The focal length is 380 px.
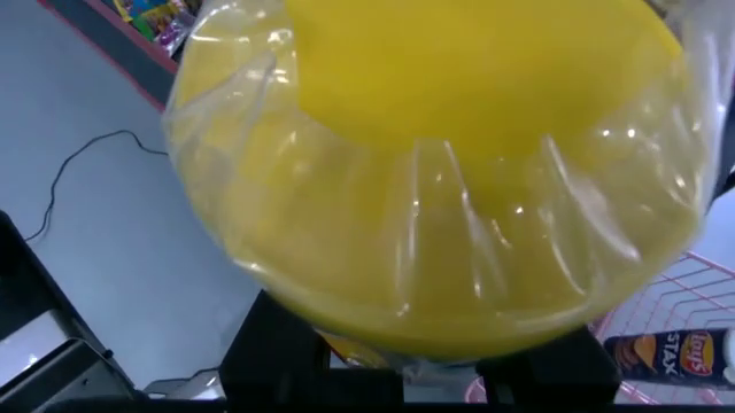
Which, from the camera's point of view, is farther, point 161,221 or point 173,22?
point 161,221

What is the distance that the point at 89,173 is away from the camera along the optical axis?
1527mm

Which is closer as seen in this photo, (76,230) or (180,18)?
(180,18)

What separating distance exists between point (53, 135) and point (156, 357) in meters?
1.082

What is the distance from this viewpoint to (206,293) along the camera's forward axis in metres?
1.301

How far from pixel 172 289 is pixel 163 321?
10.9 cm

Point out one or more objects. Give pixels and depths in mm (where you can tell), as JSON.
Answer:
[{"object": "wrapped yellow lid", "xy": [461, 137]}, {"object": "dark blue can", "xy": [678, 352], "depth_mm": 446}]

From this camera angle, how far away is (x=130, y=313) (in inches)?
50.94

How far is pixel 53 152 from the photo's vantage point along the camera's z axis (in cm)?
155.9

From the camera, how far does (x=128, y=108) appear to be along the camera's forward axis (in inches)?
63.74

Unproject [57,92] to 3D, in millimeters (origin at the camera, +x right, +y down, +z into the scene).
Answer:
(-1379, -510, 1680)

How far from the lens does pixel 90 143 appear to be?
157.9 centimetres

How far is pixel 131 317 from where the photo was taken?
129.0 cm

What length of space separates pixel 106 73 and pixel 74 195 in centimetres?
59.7

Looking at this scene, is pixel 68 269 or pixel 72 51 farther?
pixel 72 51

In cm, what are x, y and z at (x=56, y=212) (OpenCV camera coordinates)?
(-120.7, 2.6, 146.5)

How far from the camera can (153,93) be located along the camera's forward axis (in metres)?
1.537

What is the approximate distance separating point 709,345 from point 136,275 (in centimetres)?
152.3
